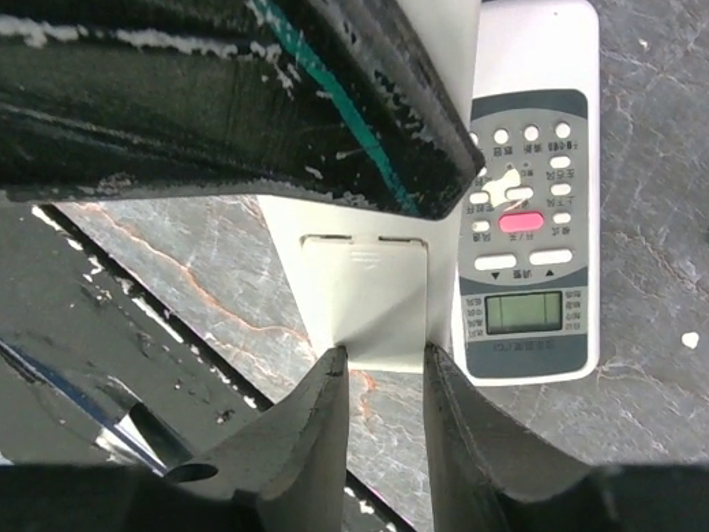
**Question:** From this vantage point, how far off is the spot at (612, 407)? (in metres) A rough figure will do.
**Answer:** 0.24 metres.

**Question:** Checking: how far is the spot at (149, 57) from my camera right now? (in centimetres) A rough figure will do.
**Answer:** 7 centimetres.

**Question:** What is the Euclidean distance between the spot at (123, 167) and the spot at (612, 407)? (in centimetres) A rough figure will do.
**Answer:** 22 centimetres.

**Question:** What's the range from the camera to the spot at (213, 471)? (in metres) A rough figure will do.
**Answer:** 0.07 metres.

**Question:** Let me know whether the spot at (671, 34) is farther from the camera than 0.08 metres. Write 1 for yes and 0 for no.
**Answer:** 1

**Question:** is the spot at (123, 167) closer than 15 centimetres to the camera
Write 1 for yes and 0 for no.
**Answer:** 1

